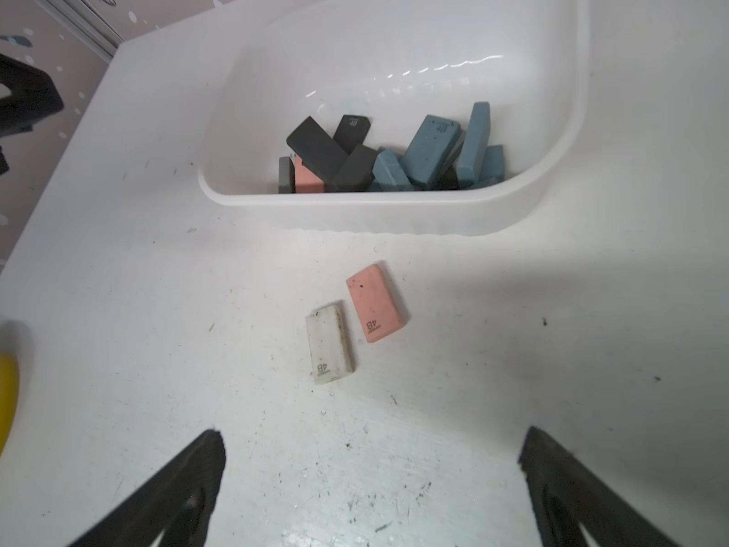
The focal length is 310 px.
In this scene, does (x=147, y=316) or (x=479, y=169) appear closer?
(x=479, y=169)

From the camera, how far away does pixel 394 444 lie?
18.1 centimetres

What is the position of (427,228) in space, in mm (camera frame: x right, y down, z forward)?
(40, -26, 192)

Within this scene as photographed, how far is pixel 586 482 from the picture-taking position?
71 mm

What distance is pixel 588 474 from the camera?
0.073 m

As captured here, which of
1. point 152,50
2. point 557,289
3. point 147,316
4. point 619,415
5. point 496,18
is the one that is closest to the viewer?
point 619,415

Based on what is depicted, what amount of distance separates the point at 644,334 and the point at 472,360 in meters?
0.084

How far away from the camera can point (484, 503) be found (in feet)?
0.513

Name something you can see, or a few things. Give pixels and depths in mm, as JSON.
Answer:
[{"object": "white eraser", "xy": [329, 349], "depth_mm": 204}, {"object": "pink eraser", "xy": [377, 304], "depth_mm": 201}]

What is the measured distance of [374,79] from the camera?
0.883 ft

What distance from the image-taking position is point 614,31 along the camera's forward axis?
8.14 inches

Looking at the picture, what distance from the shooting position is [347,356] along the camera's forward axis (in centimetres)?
20.2

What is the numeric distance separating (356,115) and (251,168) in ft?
0.325

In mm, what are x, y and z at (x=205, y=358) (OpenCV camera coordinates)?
(-131, 65, 255)

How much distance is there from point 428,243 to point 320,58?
186mm

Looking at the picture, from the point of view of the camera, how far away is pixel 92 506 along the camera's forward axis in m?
0.253

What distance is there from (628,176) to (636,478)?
14.9 cm

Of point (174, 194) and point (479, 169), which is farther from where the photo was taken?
point (174, 194)
